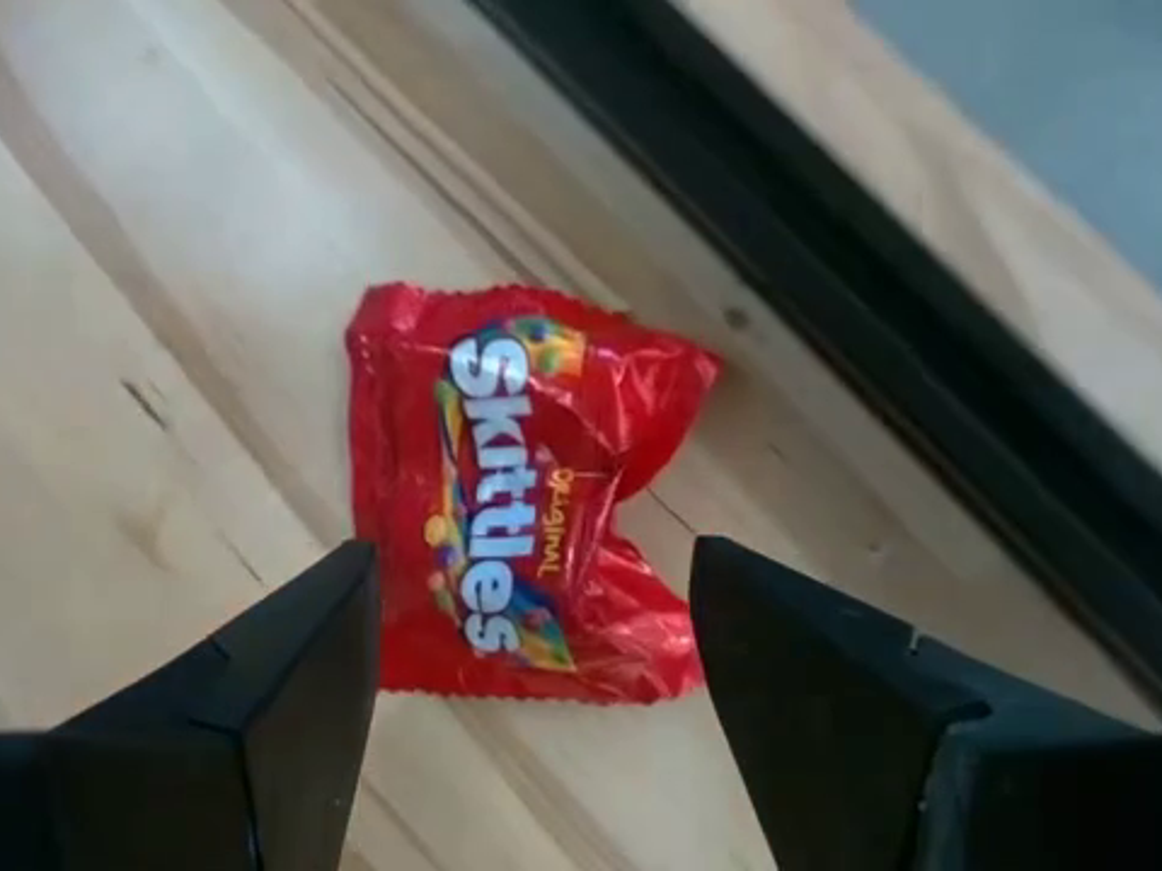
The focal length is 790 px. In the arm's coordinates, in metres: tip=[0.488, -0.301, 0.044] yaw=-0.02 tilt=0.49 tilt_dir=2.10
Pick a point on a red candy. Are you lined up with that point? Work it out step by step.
Red candy: pixel (524, 400)
Going straight down, the gripper lands at: (574, 553)
Gap right in the image ~ -0.009 m
Gap up in the image ~ 0.026 m
Image right, in the arm's axes = (cos(yaw), sin(yaw)) = (cos(-0.02), sin(-0.02)) = (1.000, -0.020)
Image up, in the arm's axes = (-sin(yaw), cos(yaw)) = (0.020, 1.000)
Move = gap right * image right + gap up * image up = -0.009 * (1.000, -0.020) + 0.026 * (0.020, 1.000) = (-0.008, 0.026) m
Goal = tip + move = (0.488, -0.301) + (-0.008, 0.026) = (0.480, -0.275) m
Length of the move = sqrt((-0.008)**2 + 0.026**2) = 0.027 m
Lined up (within 0.02 m)? 0.027 >= 0.02, so no
